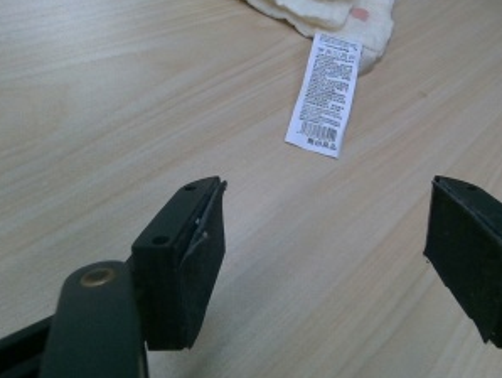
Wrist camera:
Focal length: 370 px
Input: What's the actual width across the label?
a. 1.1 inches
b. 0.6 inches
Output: a
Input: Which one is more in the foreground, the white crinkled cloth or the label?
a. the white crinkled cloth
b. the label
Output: b
